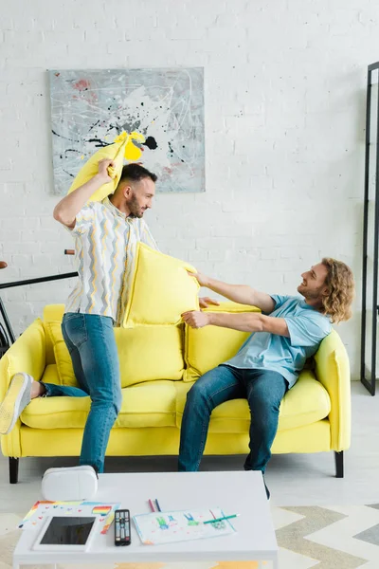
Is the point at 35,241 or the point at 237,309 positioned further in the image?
the point at 35,241

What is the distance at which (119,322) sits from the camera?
3.06 m

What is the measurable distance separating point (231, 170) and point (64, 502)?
2.71m

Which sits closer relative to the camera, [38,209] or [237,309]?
[237,309]

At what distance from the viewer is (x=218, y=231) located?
4434mm

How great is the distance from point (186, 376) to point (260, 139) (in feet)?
5.66

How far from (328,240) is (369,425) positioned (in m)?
1.24

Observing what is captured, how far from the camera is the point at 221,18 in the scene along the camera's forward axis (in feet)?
13.9

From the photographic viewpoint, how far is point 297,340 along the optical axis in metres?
3.07

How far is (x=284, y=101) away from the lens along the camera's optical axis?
4.34m

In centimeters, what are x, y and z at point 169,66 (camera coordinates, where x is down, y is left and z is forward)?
(-130, 12, 425)

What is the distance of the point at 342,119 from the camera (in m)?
4.39

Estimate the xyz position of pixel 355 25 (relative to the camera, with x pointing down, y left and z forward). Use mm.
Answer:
(-1561, -1002, 4301)

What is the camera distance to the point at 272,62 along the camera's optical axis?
429 cm

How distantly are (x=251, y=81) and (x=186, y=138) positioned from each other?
53cm

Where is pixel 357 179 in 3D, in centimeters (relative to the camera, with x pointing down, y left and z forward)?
(-65, -105, 444)

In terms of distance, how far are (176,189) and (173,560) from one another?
2833 millimetres

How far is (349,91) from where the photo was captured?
4.36 m

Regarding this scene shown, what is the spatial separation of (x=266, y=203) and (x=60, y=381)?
180 centimetres

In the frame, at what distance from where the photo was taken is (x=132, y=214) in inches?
121
